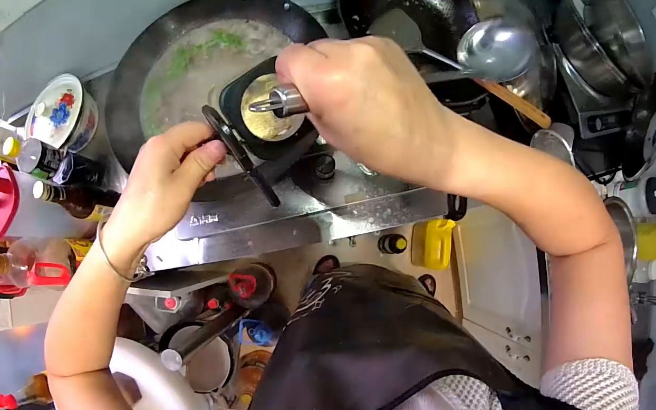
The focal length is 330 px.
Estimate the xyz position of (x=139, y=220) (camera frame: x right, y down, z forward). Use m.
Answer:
(-0.134, 0.011, 0.204)

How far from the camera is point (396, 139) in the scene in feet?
0.544

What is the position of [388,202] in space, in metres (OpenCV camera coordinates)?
(0.114, -0.005, 0.607)

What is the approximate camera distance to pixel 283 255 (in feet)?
4.341

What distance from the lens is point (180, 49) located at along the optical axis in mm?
507

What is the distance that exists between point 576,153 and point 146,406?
1139 mm

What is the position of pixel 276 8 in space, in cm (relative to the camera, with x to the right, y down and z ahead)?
(-7.8, -34.7, 49.3)

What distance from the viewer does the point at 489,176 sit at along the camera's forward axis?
18.5 centimetres

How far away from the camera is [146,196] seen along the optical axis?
8.10 inches

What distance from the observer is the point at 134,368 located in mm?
535

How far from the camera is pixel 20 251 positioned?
0.347 meters

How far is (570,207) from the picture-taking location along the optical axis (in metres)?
0.190

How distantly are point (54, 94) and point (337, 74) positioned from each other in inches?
28.19

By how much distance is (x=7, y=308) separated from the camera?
49.1 centimetres
